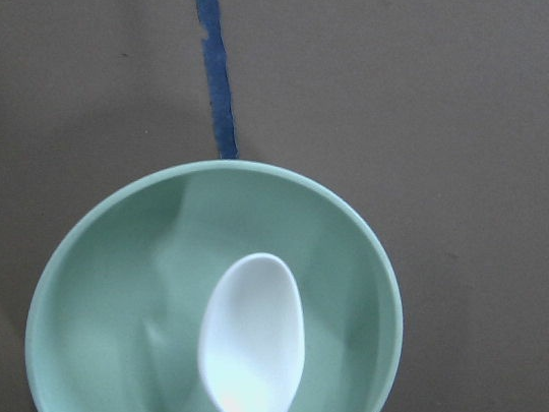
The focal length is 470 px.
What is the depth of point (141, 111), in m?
0.202
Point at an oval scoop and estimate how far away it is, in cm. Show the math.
Location: (252, 359)
Opposite edges: (197, 356), (304, 356)
Apparent size = 304 - 197 = 107 px
Real size ~ 3.6 cm
Depth = focal length * real size / apparent size = 470 * 3.6 / 107 = 15.8 cm
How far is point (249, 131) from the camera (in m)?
0.210
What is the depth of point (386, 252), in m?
0.231
